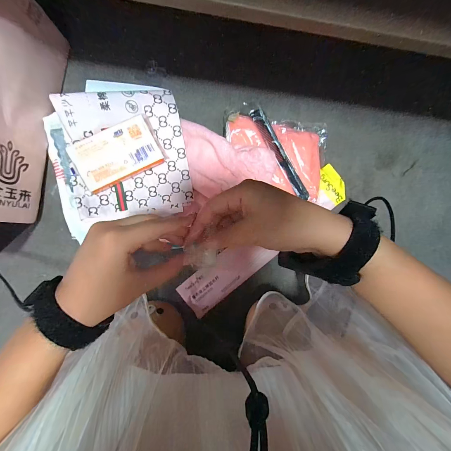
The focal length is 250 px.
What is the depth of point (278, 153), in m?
0.415
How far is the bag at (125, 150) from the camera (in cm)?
35.9
